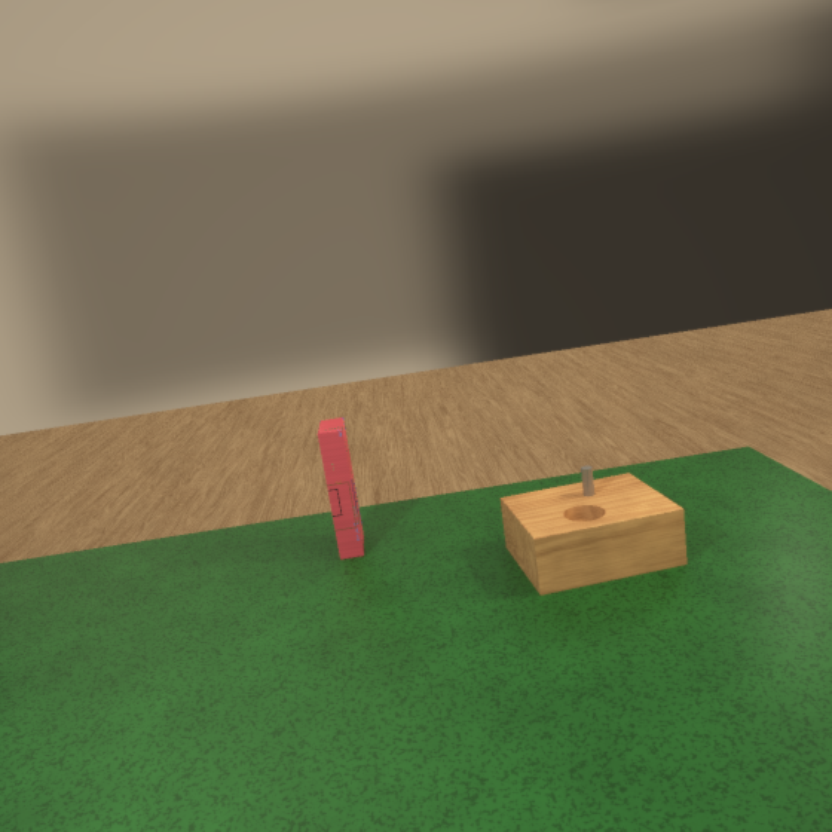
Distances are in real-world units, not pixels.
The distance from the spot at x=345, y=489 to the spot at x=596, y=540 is 22.2 centimeters.
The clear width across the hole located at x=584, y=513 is 3.2 centimeters.
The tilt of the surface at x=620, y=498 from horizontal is 0 degrees.
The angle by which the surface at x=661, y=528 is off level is 90 degrees.
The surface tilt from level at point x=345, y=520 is 90 degrees.
